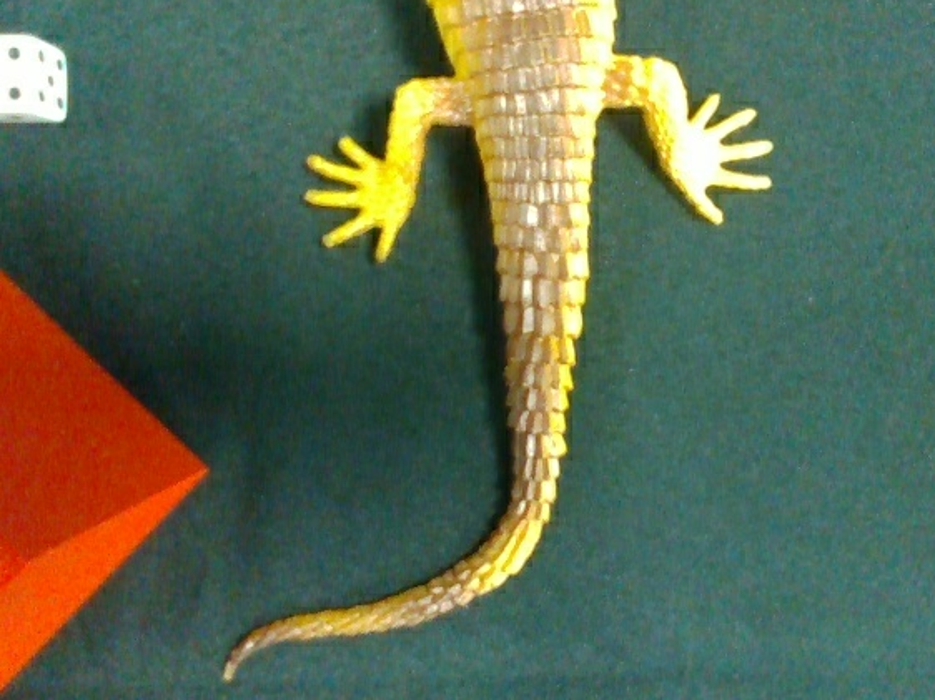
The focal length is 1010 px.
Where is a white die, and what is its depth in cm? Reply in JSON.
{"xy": [30, 77], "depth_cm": 21.7}
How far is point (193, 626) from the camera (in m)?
0.233
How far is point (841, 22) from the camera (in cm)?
23.0
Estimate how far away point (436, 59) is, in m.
0.231
